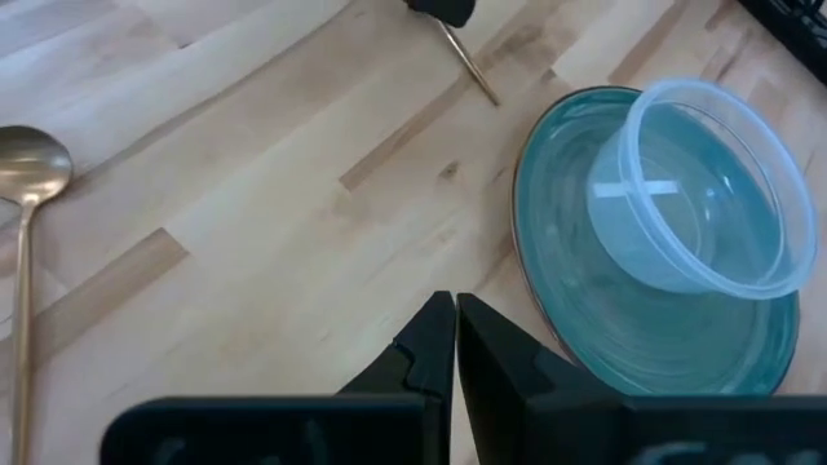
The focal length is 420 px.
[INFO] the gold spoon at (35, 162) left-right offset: left 20.9 cm
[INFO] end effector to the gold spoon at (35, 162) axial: 11.8 cm
